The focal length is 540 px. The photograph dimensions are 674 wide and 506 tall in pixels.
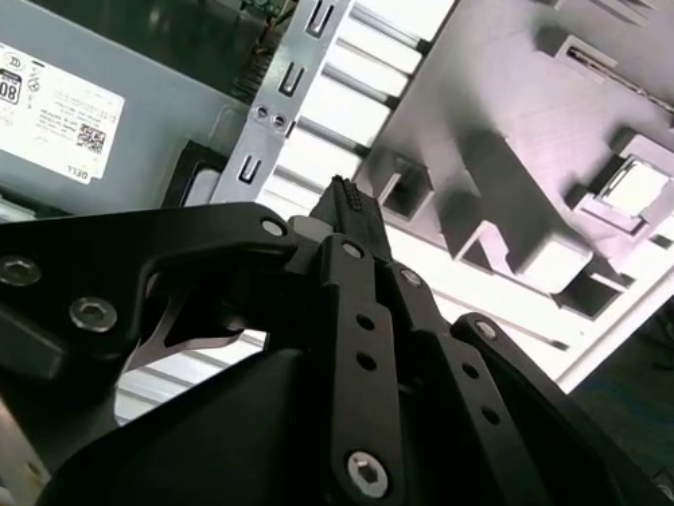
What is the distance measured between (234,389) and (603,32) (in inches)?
13.67

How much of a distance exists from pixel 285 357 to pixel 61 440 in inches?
1.42

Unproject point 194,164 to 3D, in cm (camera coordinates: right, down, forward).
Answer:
(-5.5, -3.4, 20.2)

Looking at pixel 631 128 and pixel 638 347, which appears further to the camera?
pixel 638 347

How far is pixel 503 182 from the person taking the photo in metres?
0.323

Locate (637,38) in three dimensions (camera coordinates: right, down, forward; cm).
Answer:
(18.5, -13.2, 33.5)

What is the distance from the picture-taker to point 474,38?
335 mm

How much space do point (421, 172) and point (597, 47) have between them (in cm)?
13.1

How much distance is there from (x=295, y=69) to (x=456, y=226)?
0.233 metres

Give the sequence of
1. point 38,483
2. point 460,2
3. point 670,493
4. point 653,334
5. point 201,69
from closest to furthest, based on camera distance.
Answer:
point 38,483
point 201,69
point 460,2
point 653,334
point 670,493

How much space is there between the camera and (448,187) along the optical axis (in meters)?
0.389

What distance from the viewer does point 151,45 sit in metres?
0.203

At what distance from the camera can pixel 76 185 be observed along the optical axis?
216 mm

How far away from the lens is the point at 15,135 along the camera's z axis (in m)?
0.204

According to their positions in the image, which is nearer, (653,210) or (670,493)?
(653,210)

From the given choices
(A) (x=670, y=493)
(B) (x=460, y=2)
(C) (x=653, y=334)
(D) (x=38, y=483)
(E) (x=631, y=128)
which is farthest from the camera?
(A) (x=670, y=493)

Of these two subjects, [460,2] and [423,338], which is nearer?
[423,338]

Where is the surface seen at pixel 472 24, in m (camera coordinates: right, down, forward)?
(0.083, -0.140, 0.330)

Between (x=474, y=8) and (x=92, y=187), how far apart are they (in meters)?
0.247

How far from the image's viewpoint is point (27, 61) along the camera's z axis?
0.190 meters

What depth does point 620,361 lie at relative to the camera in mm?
1628

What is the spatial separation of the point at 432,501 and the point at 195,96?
0.168 meters

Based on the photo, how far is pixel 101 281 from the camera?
0.265ft
